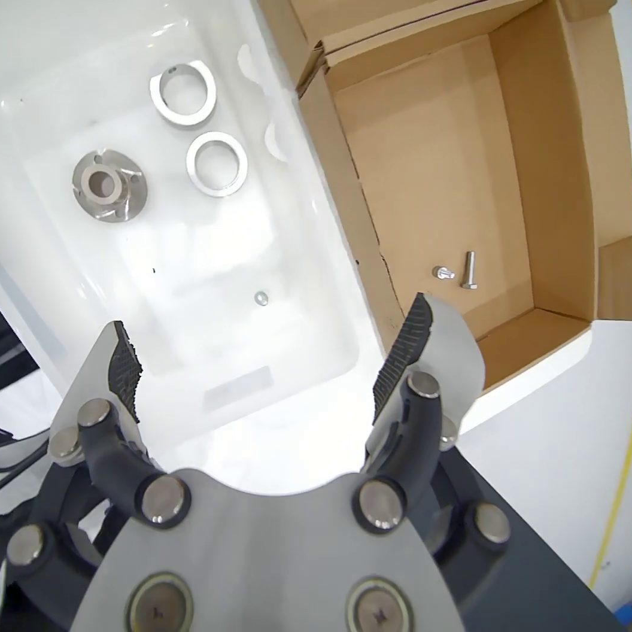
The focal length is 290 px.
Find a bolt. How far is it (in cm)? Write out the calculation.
Pixel: (469, 283)
Edge pixels: (469, 251), (469, 289)
Span in the image = 289 - 251 = 38 px
Actual span ~ 4.1 cm
Depth = focal length * actual span / span in the image = 290 * 4.1 / 38 = 31.3 cm
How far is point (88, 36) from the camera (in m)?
0.201
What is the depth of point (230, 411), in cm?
22.0
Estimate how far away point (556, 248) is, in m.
0.282
